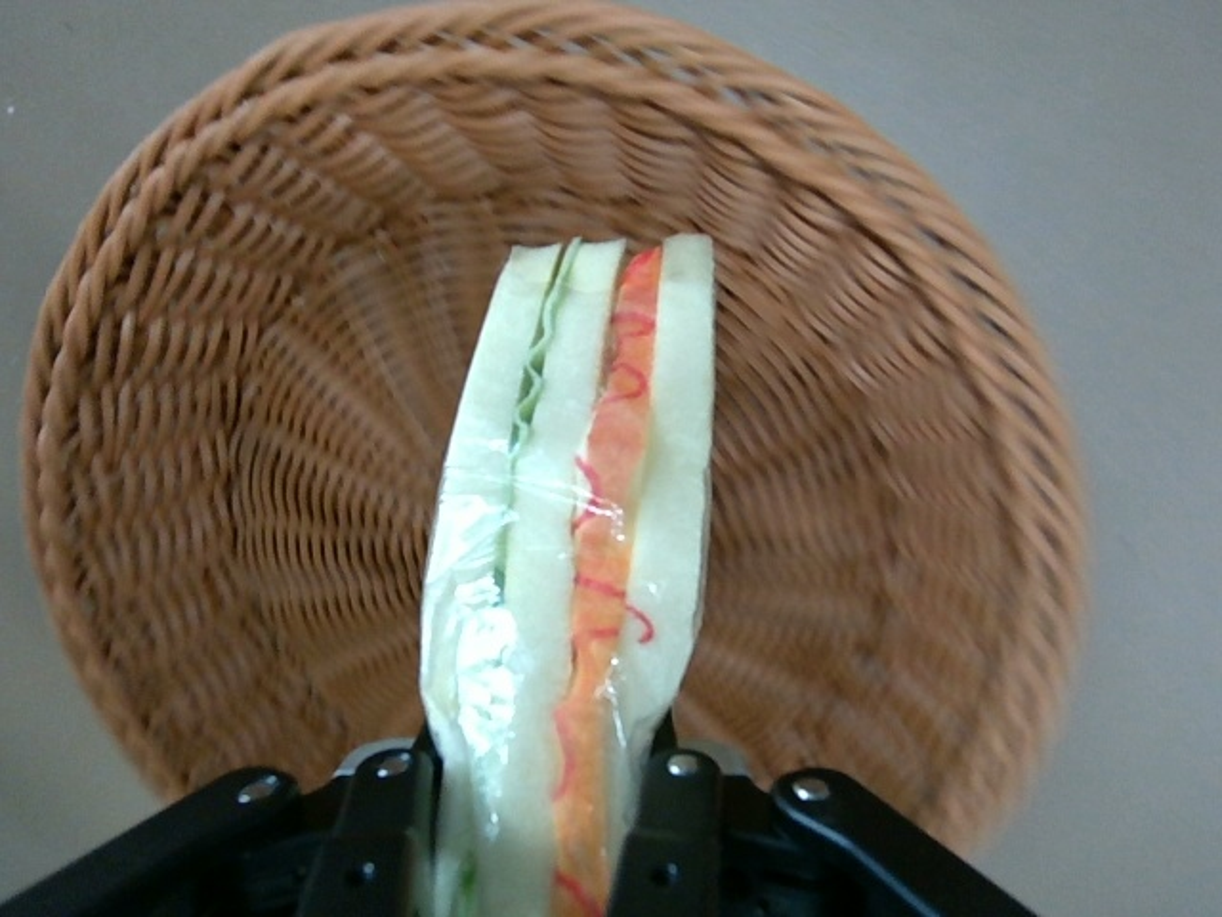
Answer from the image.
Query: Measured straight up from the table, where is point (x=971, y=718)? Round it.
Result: about 5 cm
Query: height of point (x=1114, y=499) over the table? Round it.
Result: about 0 cm
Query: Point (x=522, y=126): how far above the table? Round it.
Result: about 4 cm
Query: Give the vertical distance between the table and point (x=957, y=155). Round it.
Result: about 0 cm
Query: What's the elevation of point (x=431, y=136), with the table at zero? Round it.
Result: about 4 cm
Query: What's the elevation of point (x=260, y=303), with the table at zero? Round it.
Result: about 2 cm
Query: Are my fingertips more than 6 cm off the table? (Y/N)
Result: Y
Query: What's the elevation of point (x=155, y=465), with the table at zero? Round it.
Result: about 3 cm
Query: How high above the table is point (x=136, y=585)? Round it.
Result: about 4 cm
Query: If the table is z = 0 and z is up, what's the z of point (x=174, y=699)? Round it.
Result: about 4 cm
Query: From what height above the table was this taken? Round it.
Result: about 23 cm
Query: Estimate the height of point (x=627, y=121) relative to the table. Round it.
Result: about 5 cm
